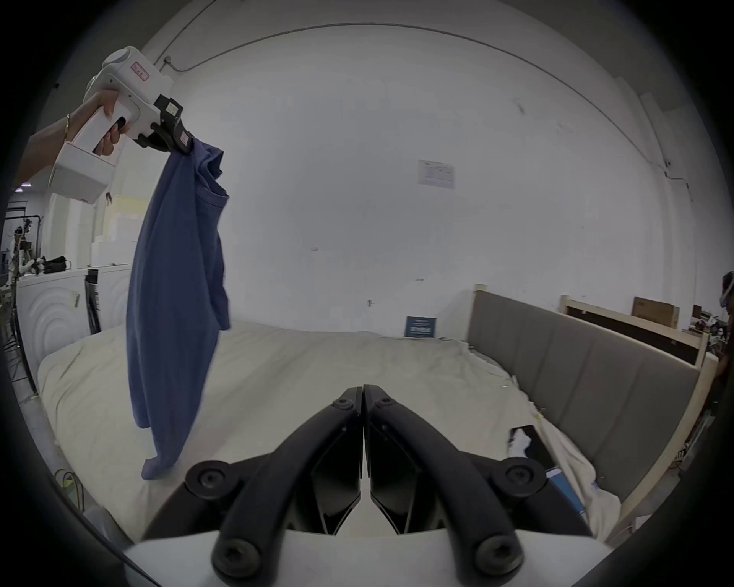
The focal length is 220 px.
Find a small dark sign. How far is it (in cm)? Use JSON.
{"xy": [416, 327], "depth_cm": 124.0}
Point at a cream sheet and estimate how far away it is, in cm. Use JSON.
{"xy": [271, 378], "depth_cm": 64.4}
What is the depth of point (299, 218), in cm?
117.3
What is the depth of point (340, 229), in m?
1.18
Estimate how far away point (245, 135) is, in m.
1.09
